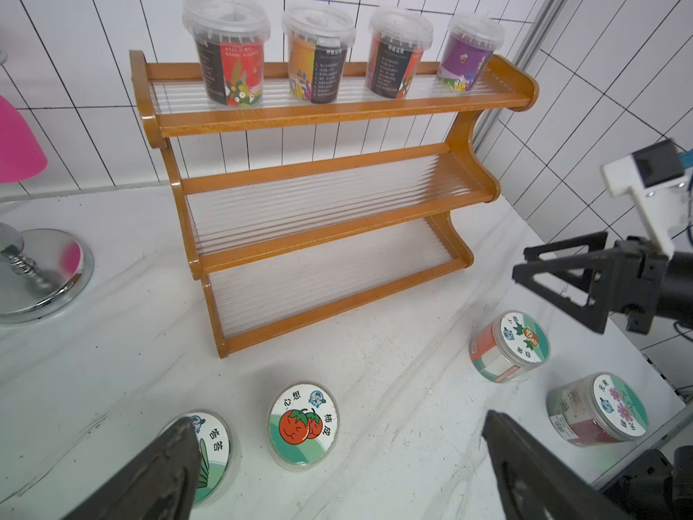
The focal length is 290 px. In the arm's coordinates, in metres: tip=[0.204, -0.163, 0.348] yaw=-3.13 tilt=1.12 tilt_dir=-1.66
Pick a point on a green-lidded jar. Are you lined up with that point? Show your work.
Green-lidded jar: pixel (305, 410)
Going straight down, the gripper lands at: (281, 477)
Offset right in the picture ~ 0.017 m
Offset up in the picture ~ 0.054 m
Picture right, in the arm's axes = (cos(yaw), sin(yaw)) = (cos(-3.13), sin(-3.13)) = (-1.000, -0.012)
Picture up, in the arm's axes = (-sin(yaw), cos(yaw)) = (0.012, -1.000)
Move = offset right * picture right + offset up * picture up = 0.017 * (-1.000, -0.012) + 0.054 * (0.012, -1.000) = (-0.016, -0.054) m
New position = tip + move = (0.204, -0.163) + (-0.016, -0.054) = (0.188, -0.217) m
Length of the move = sqrt((-0.016)**2 + (-0.054)**2) = 0.056 m
Lined up (within 0.02 m)? 0.056 >= 0.02, so no
